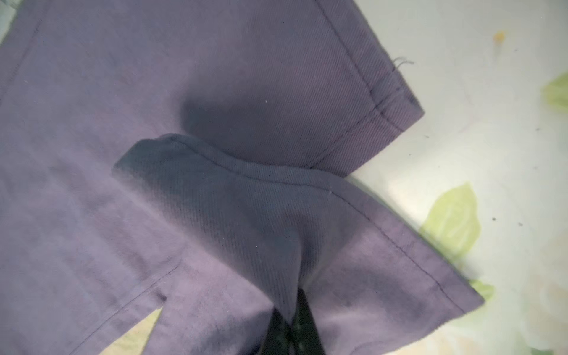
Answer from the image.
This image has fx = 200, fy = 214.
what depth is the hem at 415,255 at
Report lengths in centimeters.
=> 12.6
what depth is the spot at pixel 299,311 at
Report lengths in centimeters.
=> 7.8
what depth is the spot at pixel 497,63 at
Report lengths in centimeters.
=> 10.3
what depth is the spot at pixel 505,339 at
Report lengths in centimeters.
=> 12.9
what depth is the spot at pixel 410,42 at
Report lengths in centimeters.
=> 10.8
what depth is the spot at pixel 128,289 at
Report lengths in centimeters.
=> 17.4
